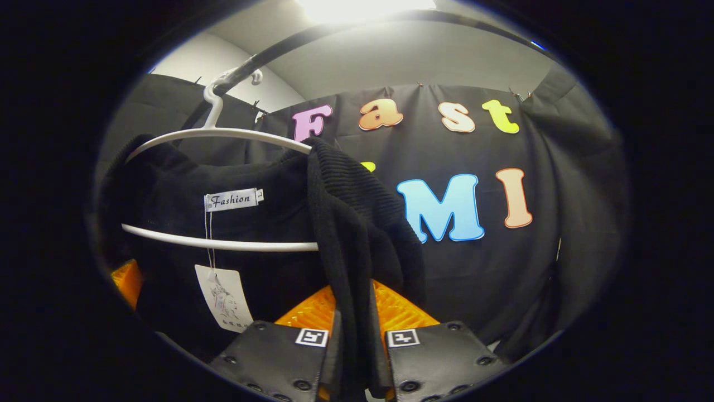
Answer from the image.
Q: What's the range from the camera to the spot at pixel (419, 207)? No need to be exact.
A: I'd estimate 669 millimetres.
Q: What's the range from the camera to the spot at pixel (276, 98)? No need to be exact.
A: I'd estimate 1822 millimetres.
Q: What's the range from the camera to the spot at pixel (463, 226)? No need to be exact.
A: I'd estimate 601 millimetres.
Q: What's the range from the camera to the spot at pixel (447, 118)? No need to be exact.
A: I'd estimate 710 millimetres.
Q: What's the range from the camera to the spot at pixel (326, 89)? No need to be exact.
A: I'd estimate 2084 millimetres.
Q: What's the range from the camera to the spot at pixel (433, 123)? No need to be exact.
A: I'd estimate 727 millimetres.
